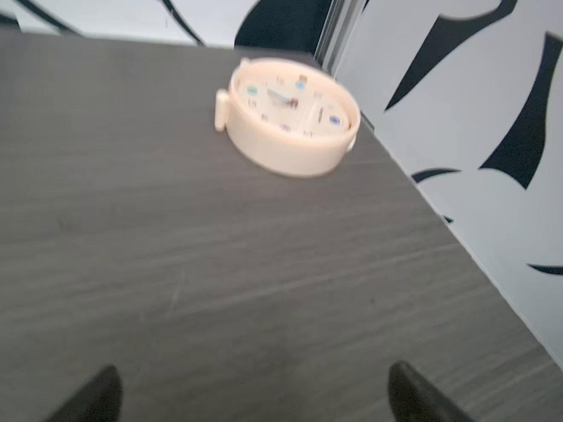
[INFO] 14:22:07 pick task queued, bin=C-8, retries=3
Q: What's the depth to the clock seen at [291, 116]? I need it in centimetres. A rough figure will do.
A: 26 cm
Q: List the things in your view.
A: A clock, a wood-grain surface, patterned white panels, dark gripper tips
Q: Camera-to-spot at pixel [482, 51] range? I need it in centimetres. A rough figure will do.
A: 28 cm
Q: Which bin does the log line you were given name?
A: C-8
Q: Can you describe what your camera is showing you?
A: A pale, round clock lies face up on a grey-brown wood-grain surface, beside white panels with dark curved patterns.
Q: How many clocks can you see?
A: One
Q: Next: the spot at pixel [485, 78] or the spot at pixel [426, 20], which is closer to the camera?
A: the spot at pixel [485, 78]
